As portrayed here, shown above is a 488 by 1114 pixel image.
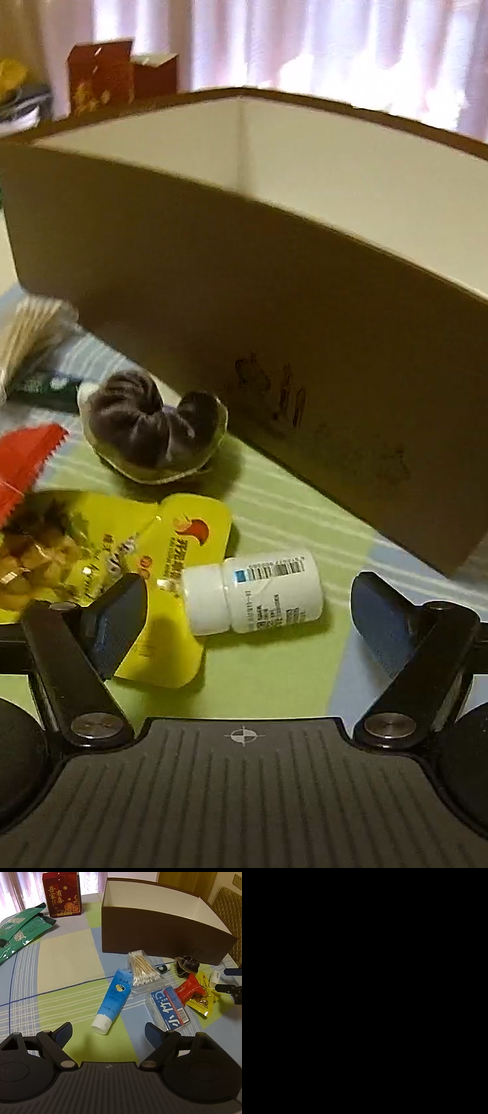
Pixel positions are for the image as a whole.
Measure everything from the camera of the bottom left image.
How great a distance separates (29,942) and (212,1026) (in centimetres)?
50.2

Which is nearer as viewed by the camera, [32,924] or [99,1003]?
[99,1003]

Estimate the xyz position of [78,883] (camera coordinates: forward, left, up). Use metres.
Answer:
(0.290, 0.114, 0.313)

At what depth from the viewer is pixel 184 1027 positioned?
0.215 meters

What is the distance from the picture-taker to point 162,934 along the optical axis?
0.851 feet

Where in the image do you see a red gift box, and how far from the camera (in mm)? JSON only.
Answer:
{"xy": [62, 896], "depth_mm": 310}

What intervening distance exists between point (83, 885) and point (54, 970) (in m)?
1.303

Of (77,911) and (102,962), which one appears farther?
(77,911)

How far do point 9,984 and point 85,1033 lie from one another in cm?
21.6

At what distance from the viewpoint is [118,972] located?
0.920 ft

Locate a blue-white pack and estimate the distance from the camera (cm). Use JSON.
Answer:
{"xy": [170, 1008], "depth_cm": 22.3}

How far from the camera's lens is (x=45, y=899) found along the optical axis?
3.180 feet

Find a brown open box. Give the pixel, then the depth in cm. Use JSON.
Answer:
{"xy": [164, 933], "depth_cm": 25.6}

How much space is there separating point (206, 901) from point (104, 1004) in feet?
1.569

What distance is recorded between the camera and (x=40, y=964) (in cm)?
27.7

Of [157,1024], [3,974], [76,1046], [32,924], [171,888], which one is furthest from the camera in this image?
[171,888]

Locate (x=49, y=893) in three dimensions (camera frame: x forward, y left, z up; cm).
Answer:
(29.0, 20.4, 29.4)

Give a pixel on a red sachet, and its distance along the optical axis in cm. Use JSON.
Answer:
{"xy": [190, 987], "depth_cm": 24.1}

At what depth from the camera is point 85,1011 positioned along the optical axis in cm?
23.8

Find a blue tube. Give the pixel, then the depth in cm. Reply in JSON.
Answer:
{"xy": [113, 996], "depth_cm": 23.9}

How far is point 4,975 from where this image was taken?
0.822 feet

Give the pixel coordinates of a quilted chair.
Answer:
[240, 928]

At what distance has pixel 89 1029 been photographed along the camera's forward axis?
0.732ft
